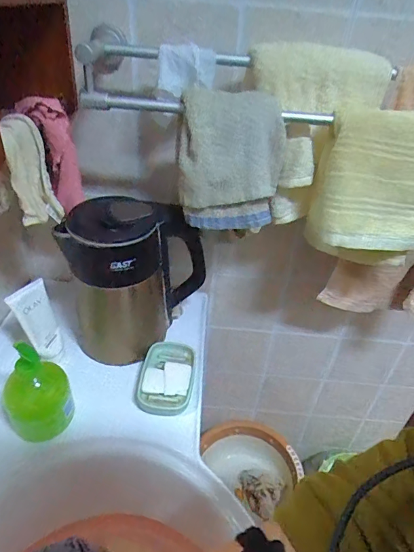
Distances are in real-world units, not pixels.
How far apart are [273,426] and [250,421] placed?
6.2cm

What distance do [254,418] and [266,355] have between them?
0.745ft

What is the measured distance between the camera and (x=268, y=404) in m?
0.991

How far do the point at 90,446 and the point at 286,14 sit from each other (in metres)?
0.654

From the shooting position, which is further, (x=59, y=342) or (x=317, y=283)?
(x=317, y=283)

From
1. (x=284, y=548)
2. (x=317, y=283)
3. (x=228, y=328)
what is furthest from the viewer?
(x=228, y=328)

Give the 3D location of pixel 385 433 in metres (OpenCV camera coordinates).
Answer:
(0.474, 0.419, 1.019)

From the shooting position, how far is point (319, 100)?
19.52 inches

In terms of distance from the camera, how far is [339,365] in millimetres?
904

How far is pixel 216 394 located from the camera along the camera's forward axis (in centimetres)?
96.9

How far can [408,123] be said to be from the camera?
473 mm

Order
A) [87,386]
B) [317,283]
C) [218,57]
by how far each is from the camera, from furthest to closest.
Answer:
[317,283], [87,386], [218,57]

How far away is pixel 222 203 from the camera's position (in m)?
0.515

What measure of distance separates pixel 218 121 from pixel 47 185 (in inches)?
8.90

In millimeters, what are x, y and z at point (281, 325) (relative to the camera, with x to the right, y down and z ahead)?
(164, 107, 839)

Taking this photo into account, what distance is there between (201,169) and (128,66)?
0.198 meters

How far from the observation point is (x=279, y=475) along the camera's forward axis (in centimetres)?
97.4

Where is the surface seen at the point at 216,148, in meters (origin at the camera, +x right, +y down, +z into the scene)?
(0.011, -0.158, 0.478)

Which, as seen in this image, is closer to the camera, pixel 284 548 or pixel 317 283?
pixel 284 548

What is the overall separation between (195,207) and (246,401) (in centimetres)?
63.3

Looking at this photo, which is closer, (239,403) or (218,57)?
(218,57)

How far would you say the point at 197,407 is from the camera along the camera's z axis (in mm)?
583

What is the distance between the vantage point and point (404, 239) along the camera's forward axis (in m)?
0.531
